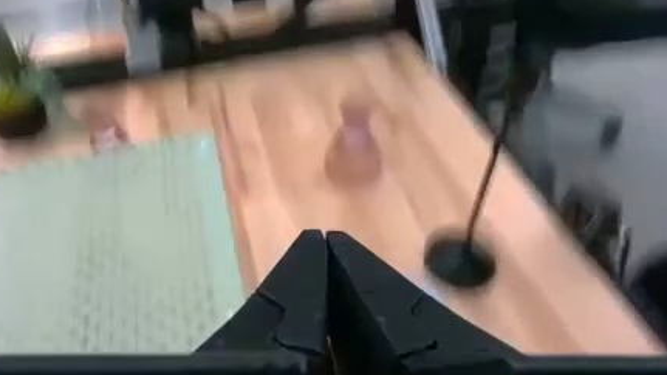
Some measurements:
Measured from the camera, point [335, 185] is 499 millimetres away.
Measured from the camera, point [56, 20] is 1976 millimetres away.
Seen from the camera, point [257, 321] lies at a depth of 66 millimetres.
